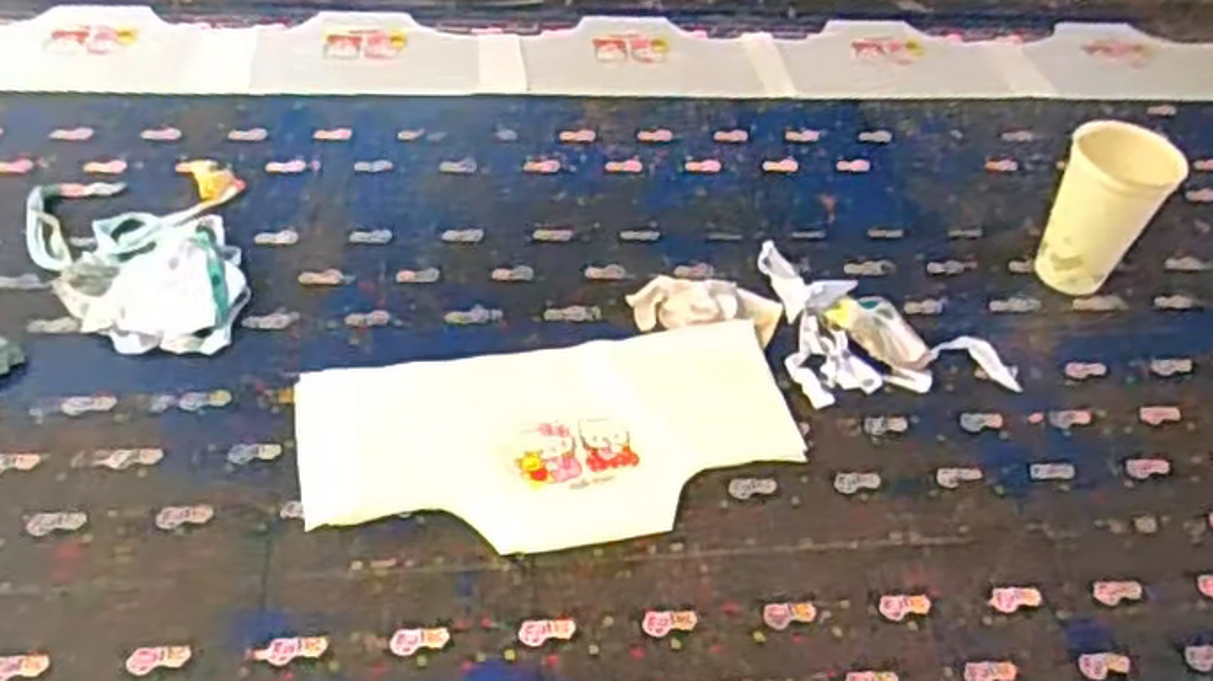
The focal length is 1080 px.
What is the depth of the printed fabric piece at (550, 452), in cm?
74.2
